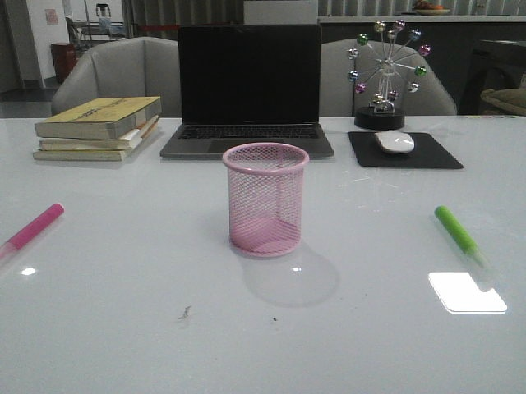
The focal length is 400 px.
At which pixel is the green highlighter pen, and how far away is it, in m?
(466, 241), 0.414 m
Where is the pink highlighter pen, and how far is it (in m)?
(57, 209), 0.497 m
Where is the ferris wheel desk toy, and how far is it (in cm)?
(394, 56), 112.1 cm
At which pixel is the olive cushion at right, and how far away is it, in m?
(514, 99), 1.548 m
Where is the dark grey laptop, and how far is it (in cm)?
(241, 84), 86.9 cm
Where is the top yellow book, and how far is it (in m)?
(108, 120), 0.687 m
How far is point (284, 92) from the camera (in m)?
0.869
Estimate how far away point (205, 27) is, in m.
0.846
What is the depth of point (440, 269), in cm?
40.4
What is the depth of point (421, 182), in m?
0.610
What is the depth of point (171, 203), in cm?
54.7
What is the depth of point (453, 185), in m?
0.594
